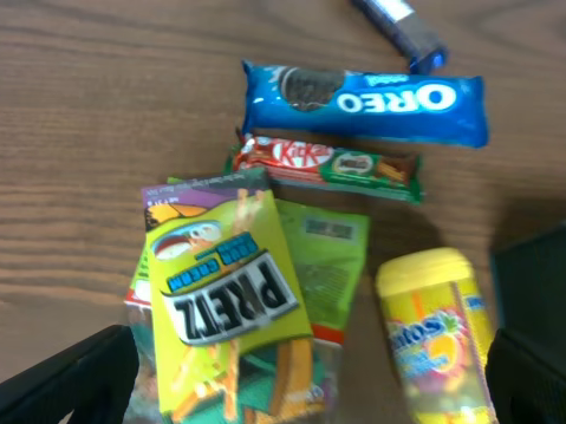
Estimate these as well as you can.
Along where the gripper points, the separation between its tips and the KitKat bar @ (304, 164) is 178 millimeters.
